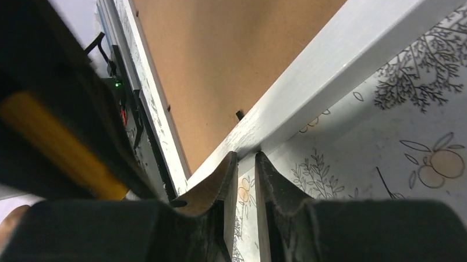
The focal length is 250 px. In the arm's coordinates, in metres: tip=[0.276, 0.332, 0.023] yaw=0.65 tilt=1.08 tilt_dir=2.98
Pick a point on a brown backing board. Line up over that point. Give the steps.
Brown backing board: pixel (227, 32)
Where the gripper would land: (246, 156)
Offset right in the picture ≈ -0.029 m
Offset up in the picture ≈ 0.076 m
Picture right, in the arm's axes = (cos(yaw), sin(yaw)) = (cos(0.65), sin(0.65)) = (0.796, 0.605)
Picture up, in the arm's axes = (-sin(yaw), cos(yaw)) = (-0.605, 0.796)
Move = offset right × picture right + offset up × picture up = -0.029 × (0.796, 0.605) + 0.076 × (-0.605, 0.796) = (-0.069, 0.043) m
Target = tip + move = (0.276, 0.332) + (-0.069, 0.043) = (0.207, 0.375) m
Length of the move = √((-0.069)² + 0.043²) = 0.081 m
Lined up to begin with (within 0.02 m)? 0.081 ≥ 0.02, so no
